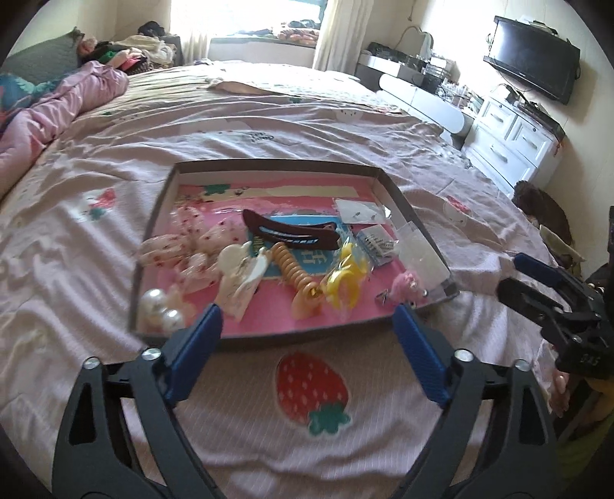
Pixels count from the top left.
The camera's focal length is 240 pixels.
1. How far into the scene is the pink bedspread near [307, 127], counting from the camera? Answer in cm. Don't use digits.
forty-six centimetres
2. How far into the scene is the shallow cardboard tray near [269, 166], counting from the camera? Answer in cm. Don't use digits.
thirty-one centimetres
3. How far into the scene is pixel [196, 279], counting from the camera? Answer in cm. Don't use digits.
seventeen centimetres
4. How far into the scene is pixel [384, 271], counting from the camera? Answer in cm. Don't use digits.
twenty-five centimetres
